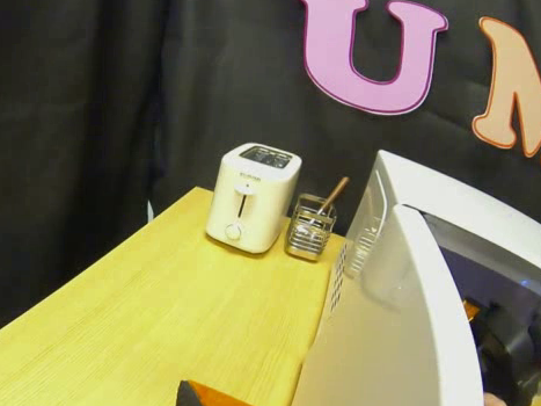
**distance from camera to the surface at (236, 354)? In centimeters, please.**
~42.6 centimeters

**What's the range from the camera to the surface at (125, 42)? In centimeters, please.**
~69.8 centimeters

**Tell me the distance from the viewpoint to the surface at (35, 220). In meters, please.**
~0.512 meters

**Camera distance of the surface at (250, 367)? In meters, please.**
~0.413 meters

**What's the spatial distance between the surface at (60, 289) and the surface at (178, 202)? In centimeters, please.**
~40.6 centimeters

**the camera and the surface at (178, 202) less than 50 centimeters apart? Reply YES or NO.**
NO

